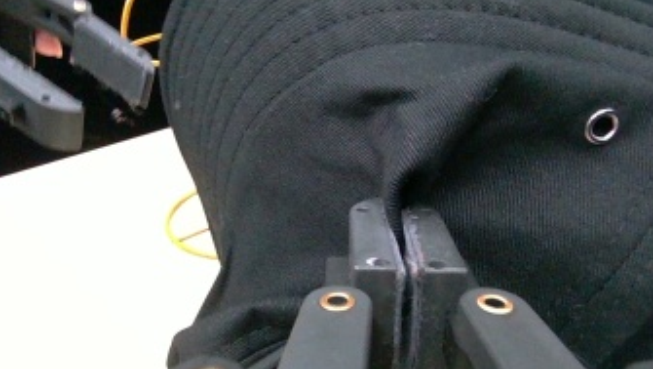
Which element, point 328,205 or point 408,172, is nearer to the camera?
point 408,172

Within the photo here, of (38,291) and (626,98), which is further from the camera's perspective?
(38,291)

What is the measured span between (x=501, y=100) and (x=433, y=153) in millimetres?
22

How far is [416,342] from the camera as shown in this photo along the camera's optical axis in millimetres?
79

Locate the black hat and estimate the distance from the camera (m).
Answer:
(482, 114), 0.098 m

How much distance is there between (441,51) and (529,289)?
0.216 feet

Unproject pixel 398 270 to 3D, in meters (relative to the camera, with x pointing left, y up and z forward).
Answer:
(-0.013, -0.016, 0.077)

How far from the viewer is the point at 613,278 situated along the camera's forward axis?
0.105 meters

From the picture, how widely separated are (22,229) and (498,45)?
0.502m

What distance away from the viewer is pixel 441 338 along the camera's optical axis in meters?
0.077

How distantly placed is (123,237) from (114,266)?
0.046 metres

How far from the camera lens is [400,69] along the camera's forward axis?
0.106 metres

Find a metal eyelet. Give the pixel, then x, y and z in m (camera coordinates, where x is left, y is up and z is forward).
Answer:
(601, 125), at (-0.073, 0.016, 0.109)

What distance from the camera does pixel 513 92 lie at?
98mm

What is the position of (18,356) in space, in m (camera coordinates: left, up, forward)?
(0.221, -0.124, 0.310)

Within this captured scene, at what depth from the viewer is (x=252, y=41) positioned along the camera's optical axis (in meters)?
0.151

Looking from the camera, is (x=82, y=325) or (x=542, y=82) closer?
(x=542, y=82)

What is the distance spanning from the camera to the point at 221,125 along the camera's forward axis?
0.167m

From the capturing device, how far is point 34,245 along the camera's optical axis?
0.426 meters
